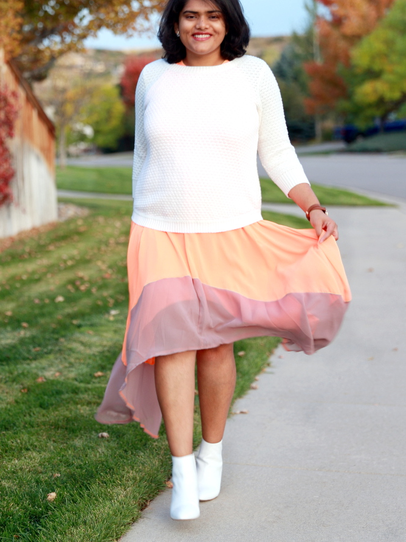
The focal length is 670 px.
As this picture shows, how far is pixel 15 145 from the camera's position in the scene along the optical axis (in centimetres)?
924

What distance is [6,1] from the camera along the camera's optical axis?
833 centimetres

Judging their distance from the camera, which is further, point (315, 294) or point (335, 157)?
point (335, 157)

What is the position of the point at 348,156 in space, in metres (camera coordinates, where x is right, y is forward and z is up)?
(6.76, 30.97, 5.30)

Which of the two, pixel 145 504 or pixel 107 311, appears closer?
pixel 145 504

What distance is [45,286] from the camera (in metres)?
6.65

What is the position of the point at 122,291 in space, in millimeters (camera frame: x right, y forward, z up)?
(-781, 6466, -201)

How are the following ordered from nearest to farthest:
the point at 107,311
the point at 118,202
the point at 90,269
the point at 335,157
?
the point at 107,311 → the point at 90,269 → the point at 118,202 → the point at 335,157

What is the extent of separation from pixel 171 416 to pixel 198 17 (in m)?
1.47

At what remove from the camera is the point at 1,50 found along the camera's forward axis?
8.63 meters

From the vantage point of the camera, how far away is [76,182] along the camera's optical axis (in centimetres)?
1801

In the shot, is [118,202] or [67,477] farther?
[118,202]

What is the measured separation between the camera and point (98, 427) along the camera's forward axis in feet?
10.8

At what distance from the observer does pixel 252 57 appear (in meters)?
2.60

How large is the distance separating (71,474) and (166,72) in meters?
1.68

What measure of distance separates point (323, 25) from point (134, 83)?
45.9ft

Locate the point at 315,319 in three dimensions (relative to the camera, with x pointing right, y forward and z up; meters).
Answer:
(0.42, 2.48, -0.18)

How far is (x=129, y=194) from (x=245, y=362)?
11.6 m

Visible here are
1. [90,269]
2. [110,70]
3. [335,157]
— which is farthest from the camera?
[110,70]

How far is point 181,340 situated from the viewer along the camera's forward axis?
2358 millimetres

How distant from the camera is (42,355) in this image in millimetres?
4543

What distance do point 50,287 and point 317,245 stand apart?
453 cm

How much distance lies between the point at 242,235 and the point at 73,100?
27462 mm
